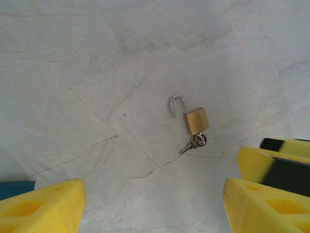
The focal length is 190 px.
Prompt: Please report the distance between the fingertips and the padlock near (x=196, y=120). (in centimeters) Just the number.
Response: 13.0

